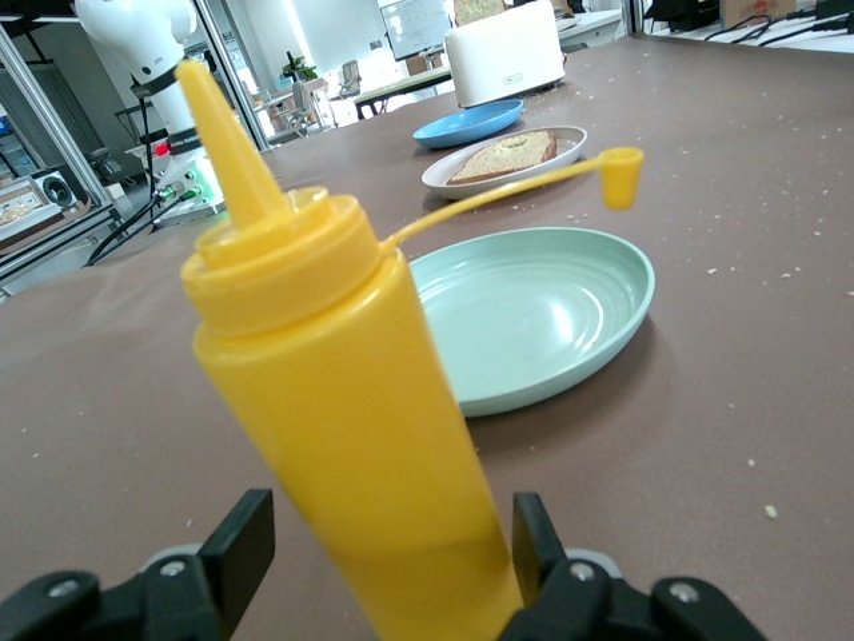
In the wrist camera image, what side-to-side and up-down translation aligns the tool tip with the mint-green plate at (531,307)? Right by 7.8 centimeters / up by 4.9 centimeters
In the wrist camera image, what side-to-side and up-down translation aligns the tool tip with the yellow bottle? Left by 0.8 centimeters / up by 6.6 centimeters
